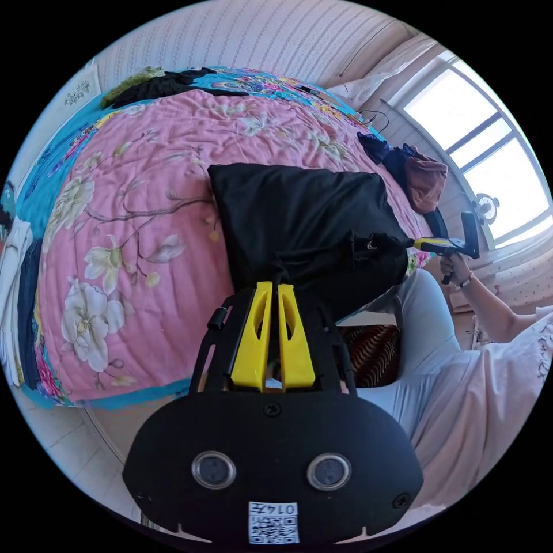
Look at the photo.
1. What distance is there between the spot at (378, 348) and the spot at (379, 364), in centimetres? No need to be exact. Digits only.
5
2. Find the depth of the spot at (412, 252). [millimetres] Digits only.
429
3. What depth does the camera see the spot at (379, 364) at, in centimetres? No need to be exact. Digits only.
34
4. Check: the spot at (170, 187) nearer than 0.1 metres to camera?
no
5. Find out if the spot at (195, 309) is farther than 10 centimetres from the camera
yes
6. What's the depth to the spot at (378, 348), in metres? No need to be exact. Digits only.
0.37
